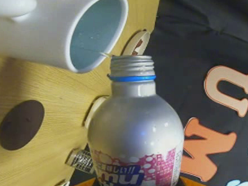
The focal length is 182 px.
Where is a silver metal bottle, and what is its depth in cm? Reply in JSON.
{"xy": [136, 141], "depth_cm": 10.4}
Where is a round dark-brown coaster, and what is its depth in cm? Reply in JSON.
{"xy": [20, 124], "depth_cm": 26.6}
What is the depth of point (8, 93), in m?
0.206
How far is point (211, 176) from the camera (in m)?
0.789
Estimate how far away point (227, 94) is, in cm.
79.1
